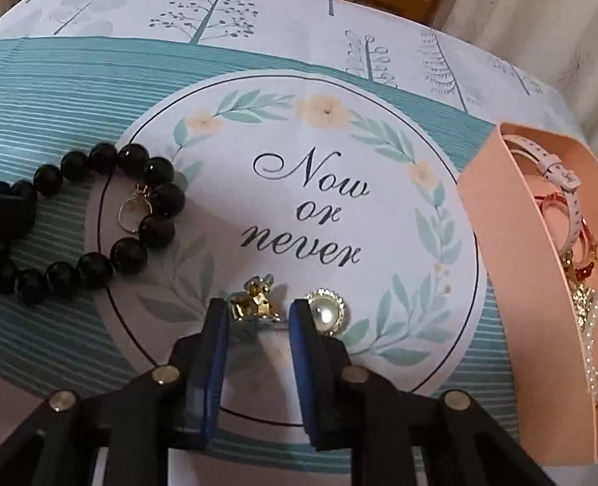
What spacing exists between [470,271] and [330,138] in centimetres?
10.4

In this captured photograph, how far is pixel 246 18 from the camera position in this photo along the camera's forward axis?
227mm

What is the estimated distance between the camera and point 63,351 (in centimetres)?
10.8

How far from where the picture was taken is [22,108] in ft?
0.497

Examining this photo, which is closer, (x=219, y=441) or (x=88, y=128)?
(x=219, y=441)

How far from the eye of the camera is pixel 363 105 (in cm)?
20.2

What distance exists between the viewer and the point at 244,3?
0.242 m

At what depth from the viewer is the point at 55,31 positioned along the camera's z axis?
0.622 feet

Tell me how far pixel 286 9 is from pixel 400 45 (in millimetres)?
104

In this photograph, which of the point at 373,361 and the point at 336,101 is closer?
the point at 373,361

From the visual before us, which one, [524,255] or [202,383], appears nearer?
[202,383]

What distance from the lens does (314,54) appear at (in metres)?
0.219

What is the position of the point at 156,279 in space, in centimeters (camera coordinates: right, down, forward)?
(-5.7, 1.6, 13.0)

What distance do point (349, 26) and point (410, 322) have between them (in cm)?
24.4

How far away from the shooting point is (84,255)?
0.117 metres

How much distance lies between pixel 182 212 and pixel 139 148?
0.123 ft

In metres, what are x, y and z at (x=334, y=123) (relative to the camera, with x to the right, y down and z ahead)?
(0.021, -0.068, 0.188)

